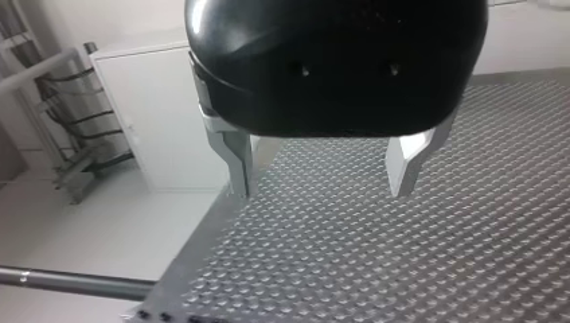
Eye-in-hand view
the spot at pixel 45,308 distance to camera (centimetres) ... 159.1
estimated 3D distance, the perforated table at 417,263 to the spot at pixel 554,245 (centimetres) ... 15.1
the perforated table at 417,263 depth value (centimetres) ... 47.4
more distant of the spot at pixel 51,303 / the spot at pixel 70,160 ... spot at pixel 70,160
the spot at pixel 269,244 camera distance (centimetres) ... 55.0
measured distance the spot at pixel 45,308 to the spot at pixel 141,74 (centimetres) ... 99.6
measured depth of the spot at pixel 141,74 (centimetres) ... 167.7
